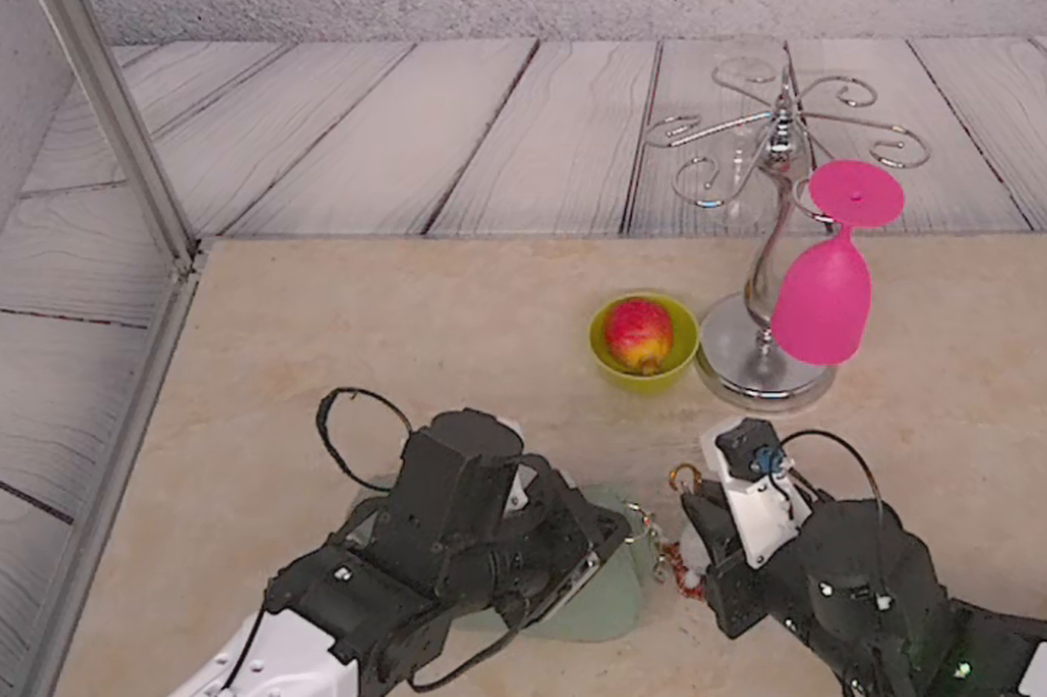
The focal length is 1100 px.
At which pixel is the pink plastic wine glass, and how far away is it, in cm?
(824, 293), 91.1 cm
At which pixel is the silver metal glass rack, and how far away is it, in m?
(779, 117), 0.906 m
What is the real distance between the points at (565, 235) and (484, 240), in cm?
9.4
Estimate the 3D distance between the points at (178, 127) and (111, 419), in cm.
31.2
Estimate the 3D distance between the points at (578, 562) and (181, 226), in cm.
76.7
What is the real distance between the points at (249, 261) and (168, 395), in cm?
19.6
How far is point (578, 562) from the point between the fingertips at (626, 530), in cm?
10.7
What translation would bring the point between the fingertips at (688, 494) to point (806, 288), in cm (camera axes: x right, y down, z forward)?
10.5, -15.2, 12.9
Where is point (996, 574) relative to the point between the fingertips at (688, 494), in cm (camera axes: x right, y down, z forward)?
28.1, 9.9, 18.0
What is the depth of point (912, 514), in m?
1.015
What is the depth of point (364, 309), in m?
1.190
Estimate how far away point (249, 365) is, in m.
1.138
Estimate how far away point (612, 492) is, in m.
0.811
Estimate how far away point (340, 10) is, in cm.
105.6
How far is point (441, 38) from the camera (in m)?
1.076
